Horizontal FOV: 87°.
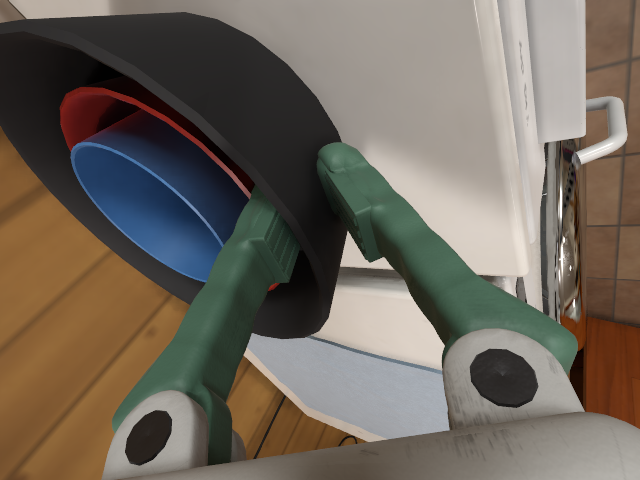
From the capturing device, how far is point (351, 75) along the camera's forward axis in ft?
0.56

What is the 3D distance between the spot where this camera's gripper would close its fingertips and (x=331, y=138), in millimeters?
22

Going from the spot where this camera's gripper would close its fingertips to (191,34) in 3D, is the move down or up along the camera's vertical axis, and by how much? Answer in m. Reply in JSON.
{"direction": "up", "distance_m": 0.048}

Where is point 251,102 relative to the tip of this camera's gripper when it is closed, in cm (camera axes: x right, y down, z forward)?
(-2.0, -2.2, -2.6)

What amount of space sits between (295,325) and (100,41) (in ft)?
0.48

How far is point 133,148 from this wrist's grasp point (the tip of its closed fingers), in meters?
0.08

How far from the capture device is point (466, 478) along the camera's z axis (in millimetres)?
36

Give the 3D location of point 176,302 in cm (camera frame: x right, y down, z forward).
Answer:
(-28.2, 12.3, 65.9)

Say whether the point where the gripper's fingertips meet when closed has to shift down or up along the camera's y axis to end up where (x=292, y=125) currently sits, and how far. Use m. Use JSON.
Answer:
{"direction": "up", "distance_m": 0.018}

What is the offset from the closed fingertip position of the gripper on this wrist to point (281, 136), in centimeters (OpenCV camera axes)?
(-1.1, -1.2, -2.3)

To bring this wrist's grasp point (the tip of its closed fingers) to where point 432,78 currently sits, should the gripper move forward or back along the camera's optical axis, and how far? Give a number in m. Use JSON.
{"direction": "forward", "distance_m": 0.022}

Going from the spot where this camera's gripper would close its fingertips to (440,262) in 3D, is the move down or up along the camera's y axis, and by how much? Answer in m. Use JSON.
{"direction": "down", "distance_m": 0.028}

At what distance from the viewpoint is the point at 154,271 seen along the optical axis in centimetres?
23.3

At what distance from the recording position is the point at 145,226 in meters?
0.21

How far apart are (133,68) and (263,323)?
0.513 feet

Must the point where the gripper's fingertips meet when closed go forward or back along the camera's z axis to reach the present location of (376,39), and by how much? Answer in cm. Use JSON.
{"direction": "forward", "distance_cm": 2.1}

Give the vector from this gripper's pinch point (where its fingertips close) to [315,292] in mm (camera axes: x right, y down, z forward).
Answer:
(0, 51, 44)

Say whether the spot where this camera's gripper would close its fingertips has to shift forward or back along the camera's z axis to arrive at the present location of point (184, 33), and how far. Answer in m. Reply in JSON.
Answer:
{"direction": "back", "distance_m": 0.020}

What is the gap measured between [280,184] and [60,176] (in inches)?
6.39

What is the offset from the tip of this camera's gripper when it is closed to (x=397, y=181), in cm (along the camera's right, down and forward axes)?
(5.0, -1.3, 7.3)
